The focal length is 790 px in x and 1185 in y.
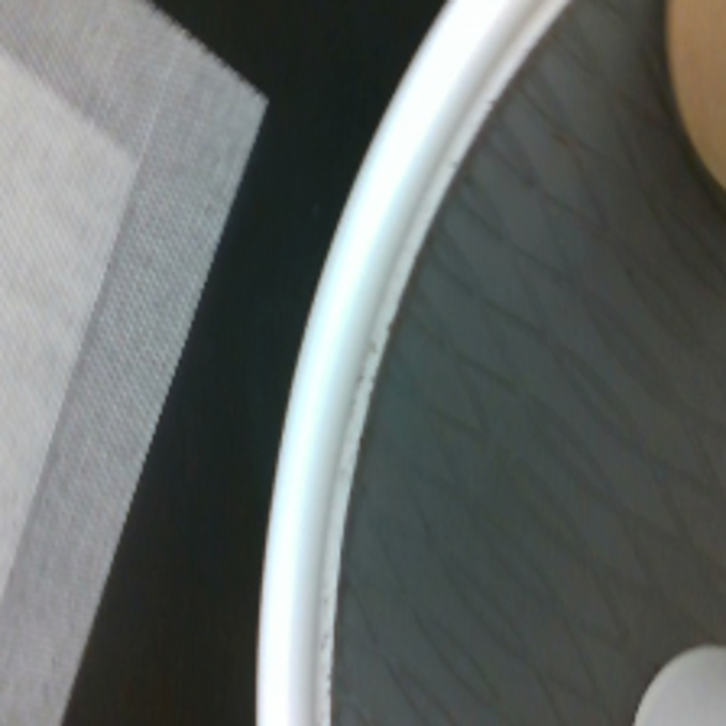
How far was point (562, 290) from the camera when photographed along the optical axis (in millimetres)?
179

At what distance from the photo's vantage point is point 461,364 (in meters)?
0.18

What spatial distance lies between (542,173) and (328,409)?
5.9 centimetres

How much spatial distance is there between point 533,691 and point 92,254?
0.848 ft

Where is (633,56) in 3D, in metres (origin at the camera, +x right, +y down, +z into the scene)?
(0.056, -0.044, 0.174)

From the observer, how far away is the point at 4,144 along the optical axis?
0.37 meters

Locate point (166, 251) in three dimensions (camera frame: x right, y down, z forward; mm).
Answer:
(-95, -34, 363)

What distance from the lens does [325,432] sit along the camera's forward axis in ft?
0.58

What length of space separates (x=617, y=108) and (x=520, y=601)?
0.08 m

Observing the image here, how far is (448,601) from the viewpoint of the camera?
0.18m

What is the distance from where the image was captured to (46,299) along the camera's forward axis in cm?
36.7

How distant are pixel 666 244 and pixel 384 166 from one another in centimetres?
6.3

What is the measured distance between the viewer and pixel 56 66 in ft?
1.19

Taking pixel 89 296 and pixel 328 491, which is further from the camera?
pixel 89 296

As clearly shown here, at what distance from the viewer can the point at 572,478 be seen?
18.1 cm

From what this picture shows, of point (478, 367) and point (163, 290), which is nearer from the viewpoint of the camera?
point (478, 367)

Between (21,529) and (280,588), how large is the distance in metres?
0.24

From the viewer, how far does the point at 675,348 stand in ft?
0.59

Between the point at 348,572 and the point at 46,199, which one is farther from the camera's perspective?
the point at 46,199

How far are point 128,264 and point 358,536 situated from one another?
218 mm

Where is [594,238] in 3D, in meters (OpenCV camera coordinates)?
(0.049, -0.019, 0.178)
